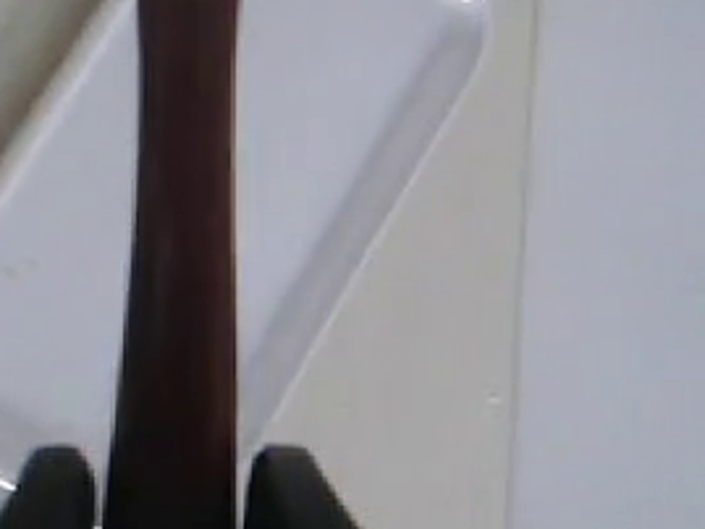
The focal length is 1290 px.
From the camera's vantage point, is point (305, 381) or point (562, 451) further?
point (562, 451)

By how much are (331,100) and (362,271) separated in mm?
90

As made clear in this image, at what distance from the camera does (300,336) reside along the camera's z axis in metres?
0.51

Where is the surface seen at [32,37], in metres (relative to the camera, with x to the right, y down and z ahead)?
(-0.090, -0.064, 0.356)

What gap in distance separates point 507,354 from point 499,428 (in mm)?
47

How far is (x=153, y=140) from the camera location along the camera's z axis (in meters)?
0.11

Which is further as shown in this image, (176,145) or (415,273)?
(415,273)

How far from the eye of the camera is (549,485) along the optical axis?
28.51 inches

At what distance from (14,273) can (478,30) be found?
0.24 metres

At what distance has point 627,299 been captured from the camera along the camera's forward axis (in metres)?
0.63

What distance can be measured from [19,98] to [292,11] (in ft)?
0.39

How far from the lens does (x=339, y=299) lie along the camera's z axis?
52.1 centimetres

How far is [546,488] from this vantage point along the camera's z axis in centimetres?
72.7

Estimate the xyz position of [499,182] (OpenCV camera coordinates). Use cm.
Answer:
(6.7, -3.9, 61.2)

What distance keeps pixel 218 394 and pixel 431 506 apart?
1.910ft

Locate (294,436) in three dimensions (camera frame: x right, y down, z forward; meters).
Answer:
(-0.024, 0.072, 0.547)

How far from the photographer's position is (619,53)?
570 millimetres

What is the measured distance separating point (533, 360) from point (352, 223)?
20.4cm

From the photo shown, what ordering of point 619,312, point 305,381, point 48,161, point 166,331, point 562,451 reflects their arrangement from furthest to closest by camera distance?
point 562,451
point 619,312
point 305,381
point 48,161
point 166,331

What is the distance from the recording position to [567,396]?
685mm

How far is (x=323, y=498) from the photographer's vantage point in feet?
0.35

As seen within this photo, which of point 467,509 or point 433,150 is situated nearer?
point 433,150

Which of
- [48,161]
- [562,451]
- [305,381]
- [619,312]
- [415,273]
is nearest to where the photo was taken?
[48,161]
